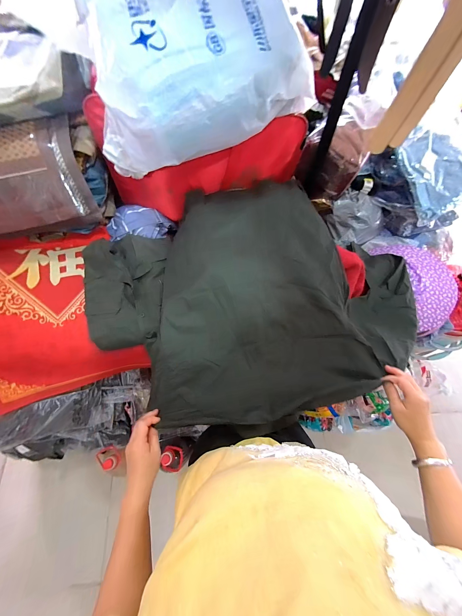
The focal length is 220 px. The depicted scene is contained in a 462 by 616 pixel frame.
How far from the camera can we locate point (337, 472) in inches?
9.99

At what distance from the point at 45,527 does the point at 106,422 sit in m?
0.70

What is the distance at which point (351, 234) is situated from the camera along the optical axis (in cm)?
76.1

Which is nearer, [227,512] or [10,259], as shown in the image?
[227,512]

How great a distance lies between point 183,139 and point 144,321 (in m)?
0.48

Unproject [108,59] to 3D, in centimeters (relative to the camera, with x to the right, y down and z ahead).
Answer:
(-24.0, -48.6, 42.7)

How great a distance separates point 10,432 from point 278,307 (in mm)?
1103

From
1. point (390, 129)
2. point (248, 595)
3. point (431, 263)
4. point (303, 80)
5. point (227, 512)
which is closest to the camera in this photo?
point (248, 595)

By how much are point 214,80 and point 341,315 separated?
0.59 meters

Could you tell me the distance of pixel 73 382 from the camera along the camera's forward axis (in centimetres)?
88.0

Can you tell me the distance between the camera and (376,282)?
0.68 m

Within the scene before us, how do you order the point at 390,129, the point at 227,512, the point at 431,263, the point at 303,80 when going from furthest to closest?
the point at 431,263
the point at 303,80
the point at 390,129
the point at 227,512

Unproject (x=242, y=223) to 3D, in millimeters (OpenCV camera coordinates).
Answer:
(31, -225, 581)

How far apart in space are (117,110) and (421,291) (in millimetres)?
908

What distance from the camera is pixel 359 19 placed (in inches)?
15.97

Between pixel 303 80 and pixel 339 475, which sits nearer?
pixel 339 475

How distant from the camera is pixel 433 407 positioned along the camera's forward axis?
159.0cm

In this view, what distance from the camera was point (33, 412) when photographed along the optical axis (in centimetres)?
85.4

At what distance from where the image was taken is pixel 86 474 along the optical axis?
1188 millimetres

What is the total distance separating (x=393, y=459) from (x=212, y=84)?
153.0 cm

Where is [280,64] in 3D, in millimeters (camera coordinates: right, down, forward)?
(104, -517, 463)

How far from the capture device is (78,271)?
0.73m

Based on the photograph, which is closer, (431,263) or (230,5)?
(230,5)
